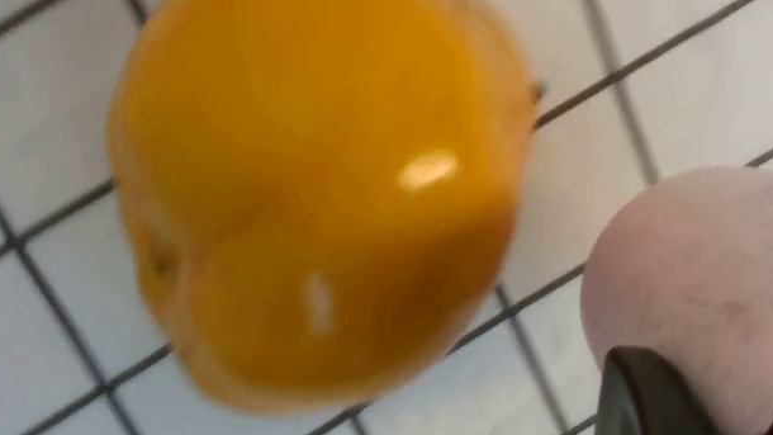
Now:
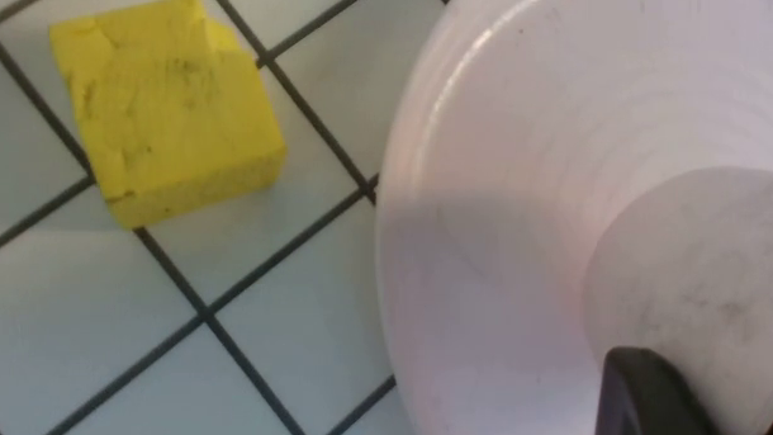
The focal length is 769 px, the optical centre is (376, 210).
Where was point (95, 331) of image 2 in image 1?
out of view
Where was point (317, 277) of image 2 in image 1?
out of view
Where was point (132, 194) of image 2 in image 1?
out of view
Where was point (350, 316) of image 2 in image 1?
out of view
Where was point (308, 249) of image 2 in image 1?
out of view
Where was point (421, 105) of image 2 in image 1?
out of view
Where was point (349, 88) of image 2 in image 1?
out of view
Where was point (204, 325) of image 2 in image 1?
out of view
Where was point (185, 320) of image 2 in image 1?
out of view
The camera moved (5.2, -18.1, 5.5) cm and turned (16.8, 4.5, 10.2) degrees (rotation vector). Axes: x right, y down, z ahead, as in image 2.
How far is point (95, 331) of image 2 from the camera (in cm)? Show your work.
Match in image 1: out of view, so can't triangulate
Depth ≈ 17.1 cm
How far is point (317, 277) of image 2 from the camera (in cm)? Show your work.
Match in image 1: out of view, so can't triangulate
Depth ≈ 18.4 cm
